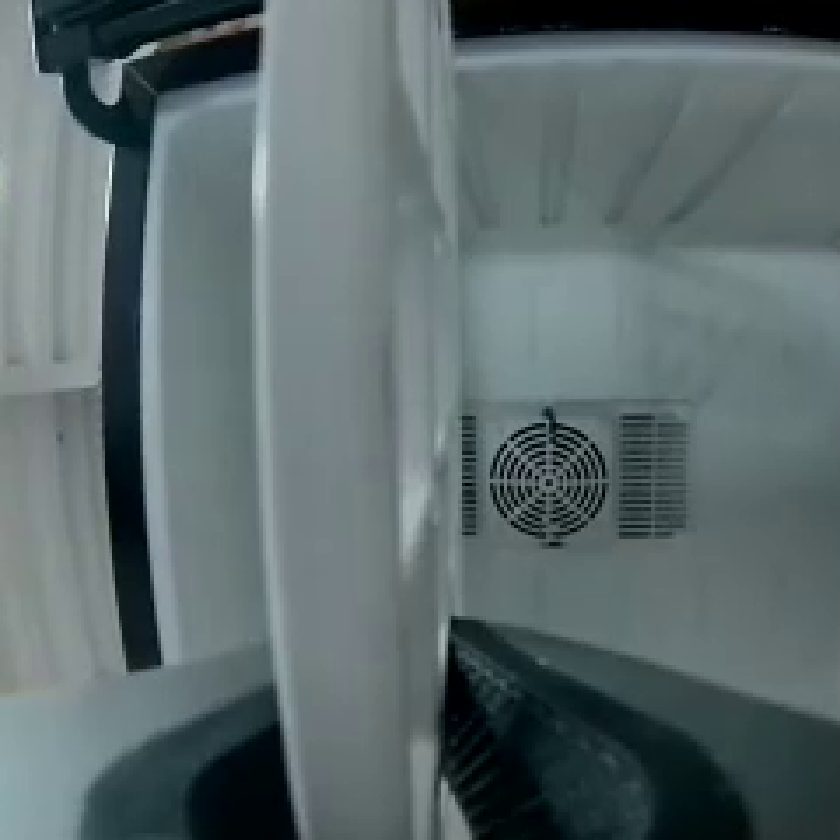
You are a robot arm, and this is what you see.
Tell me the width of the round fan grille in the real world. Roughly 5.6 centimeters
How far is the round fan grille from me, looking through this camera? Roughly 24.7 centimeters
